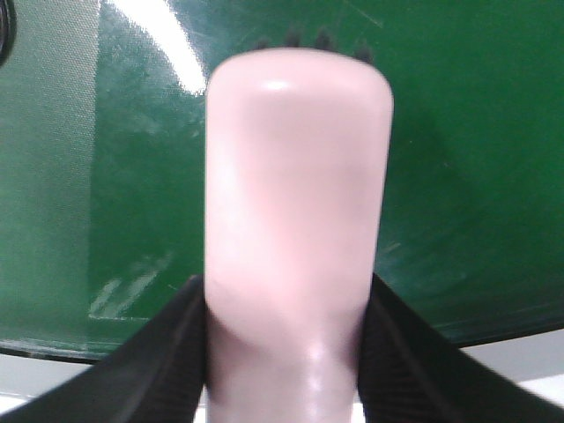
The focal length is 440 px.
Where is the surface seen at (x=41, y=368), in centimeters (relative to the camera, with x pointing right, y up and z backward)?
(-13.5, -9.7, -24.7)

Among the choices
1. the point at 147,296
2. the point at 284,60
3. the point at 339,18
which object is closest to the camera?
the point at 284,60

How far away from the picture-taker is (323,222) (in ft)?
0.319

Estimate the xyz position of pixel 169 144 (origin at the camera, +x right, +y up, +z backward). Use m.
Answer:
(-0.059, 0.027, -0.228)

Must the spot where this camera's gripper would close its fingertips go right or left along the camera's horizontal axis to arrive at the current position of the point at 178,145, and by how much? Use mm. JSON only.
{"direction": "left", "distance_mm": 55}

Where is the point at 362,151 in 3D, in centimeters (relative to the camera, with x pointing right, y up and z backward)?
(1.7, 1.0, -9.5)

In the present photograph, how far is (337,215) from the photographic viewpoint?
97 millimetres

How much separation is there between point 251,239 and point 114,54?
162 mm

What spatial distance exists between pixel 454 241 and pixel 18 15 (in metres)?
0.250

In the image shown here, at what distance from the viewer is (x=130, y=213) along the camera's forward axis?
0.784ft

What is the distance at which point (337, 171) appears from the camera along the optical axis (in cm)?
9.5

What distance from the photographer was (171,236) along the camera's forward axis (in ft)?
0.793

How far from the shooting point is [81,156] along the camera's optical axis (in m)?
0.232

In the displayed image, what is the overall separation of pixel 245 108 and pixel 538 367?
0.225 meters

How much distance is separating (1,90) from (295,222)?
0.668 ft

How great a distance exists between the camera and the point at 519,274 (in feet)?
0.788

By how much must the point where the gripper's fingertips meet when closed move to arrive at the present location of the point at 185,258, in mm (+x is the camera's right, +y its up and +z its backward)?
(-55, -5, -125)

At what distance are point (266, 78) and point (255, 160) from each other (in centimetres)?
1.8

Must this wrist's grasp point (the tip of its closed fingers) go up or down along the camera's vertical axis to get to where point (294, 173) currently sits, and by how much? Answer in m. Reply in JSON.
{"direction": "up", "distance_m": 0.035}

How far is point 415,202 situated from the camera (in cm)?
23.2

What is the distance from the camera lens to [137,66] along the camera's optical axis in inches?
8.60

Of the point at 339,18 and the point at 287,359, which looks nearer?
the point at 287,359

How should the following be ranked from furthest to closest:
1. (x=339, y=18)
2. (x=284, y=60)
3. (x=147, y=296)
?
1. (x=147, y=296)
2. (x=339, y=18)
3. (x=284, y=60)

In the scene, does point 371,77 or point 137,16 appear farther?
point 137,16

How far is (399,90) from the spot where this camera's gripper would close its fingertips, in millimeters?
139

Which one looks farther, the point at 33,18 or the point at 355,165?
the point at 33,18

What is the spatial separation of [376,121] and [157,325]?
6.4 cm
